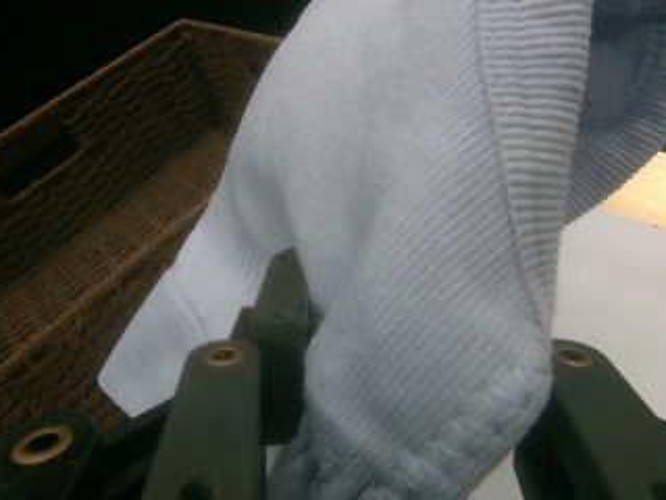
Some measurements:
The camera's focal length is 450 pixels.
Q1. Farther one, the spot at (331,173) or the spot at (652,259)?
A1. The spot at (652,259)

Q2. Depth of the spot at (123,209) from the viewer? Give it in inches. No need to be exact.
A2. 18 in

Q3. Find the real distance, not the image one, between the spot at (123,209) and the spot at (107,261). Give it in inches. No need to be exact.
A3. 3 in

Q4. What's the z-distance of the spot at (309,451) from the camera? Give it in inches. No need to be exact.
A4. 3 in

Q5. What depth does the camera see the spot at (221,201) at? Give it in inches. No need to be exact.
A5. 6 in

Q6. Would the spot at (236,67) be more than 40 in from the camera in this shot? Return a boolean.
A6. False

